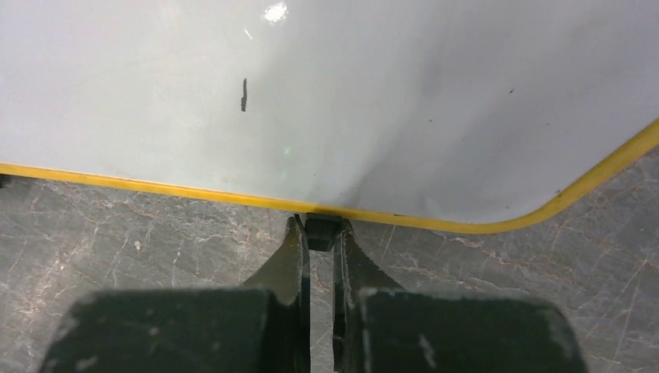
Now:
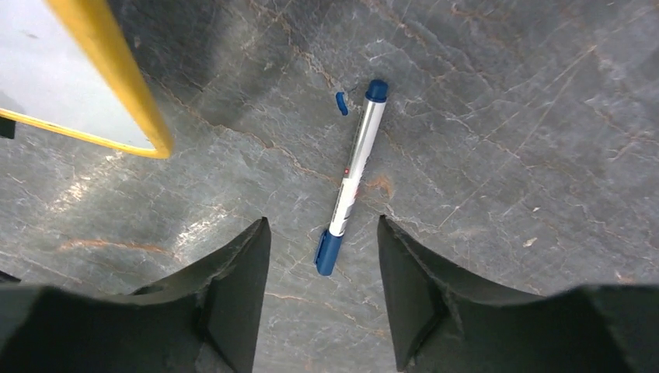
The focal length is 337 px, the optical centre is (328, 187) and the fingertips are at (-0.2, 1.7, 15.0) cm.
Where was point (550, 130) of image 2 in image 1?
[641, 332]
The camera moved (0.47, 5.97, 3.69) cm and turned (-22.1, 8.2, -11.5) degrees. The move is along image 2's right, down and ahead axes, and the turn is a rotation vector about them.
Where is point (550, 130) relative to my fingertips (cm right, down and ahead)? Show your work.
In image 1: (641, 332)
Lens distortion: small
With the camera's turn undone = (641, 332) rotated by (22.1, -8.2, 11.5) degrees = (521, 230)
Shift in y = 230 - 130 = 100 px
Pixels from centre = 230 - 187 = 43 px
Depth = (focal length · move down - pixels from centre · move ahead) / shift = (337 · 5.97 - 43 · 3.69) / 100 = (2011.89 - 158.67) / 100 = 1853.22 / 100 = 18.5 cm
Right of the camera ≈ 12.4 cm
Down from the camera ≈ -3.2 cm
Offset = (right, down, depth) - fingertips = (12.4, -3.2, 18.5) - (-0.2, 1.7, 15.0) = (12.6, -4.9, 3.5) cm
Between the fingers? no
